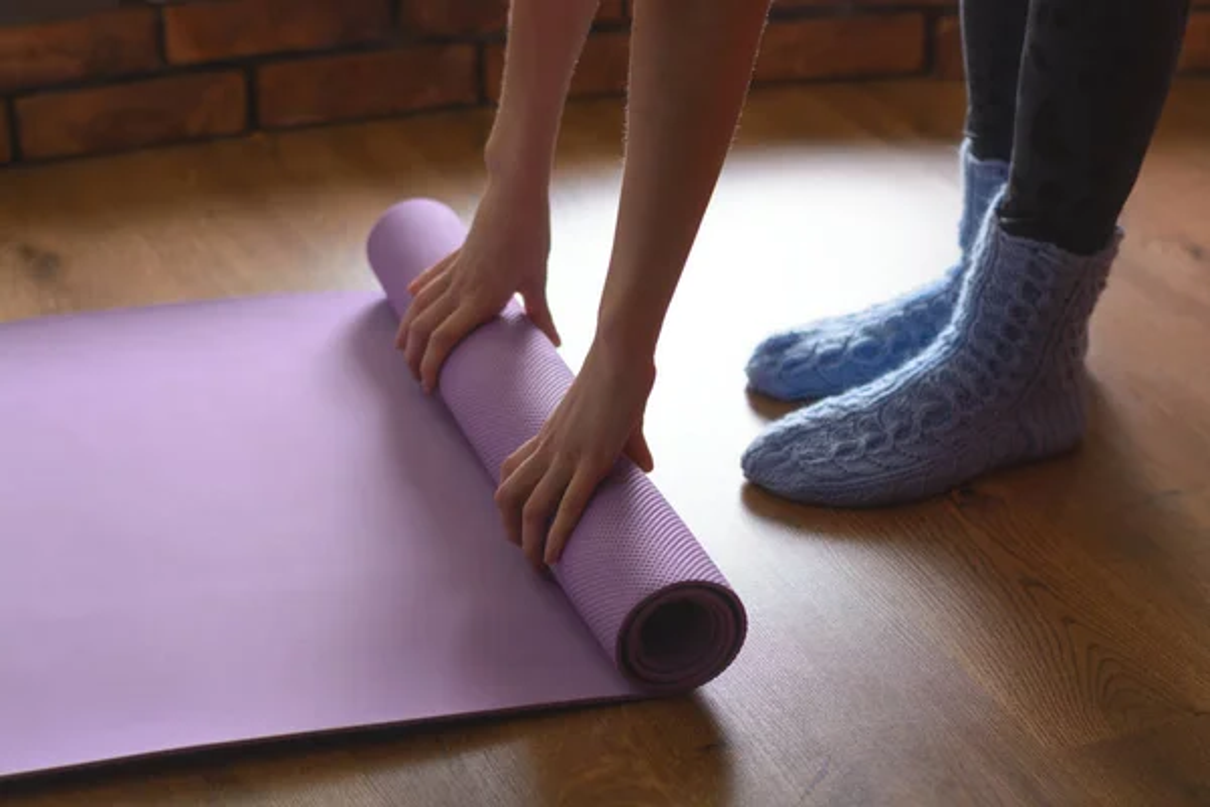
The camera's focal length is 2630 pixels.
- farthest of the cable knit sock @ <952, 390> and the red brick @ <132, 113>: the red brick
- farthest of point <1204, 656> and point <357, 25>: point <357, 25>
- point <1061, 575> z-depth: 1.73 meters
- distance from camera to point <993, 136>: 1.92 meters
